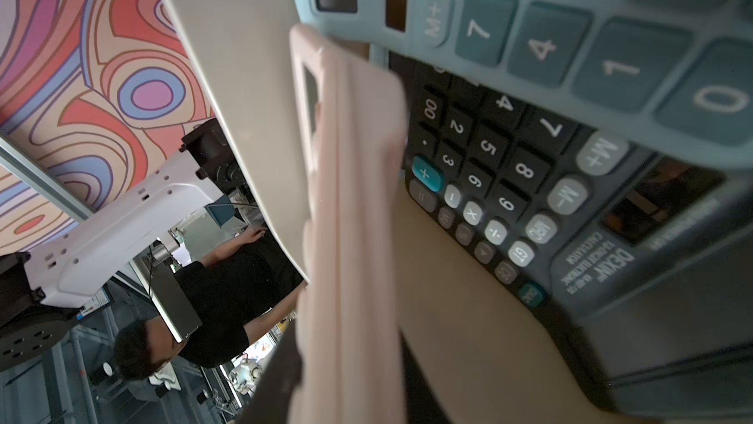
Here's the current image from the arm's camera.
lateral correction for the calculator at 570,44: right
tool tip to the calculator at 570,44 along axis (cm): 1.4
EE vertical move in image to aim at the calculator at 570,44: up
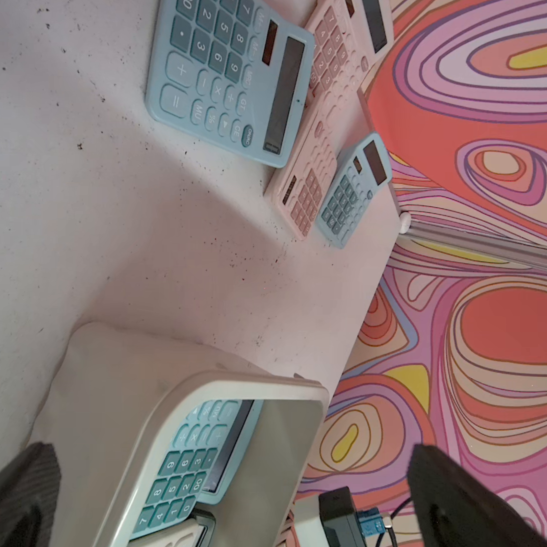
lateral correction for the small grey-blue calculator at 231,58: left
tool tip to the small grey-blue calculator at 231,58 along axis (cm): 26.3
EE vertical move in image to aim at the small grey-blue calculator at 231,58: up
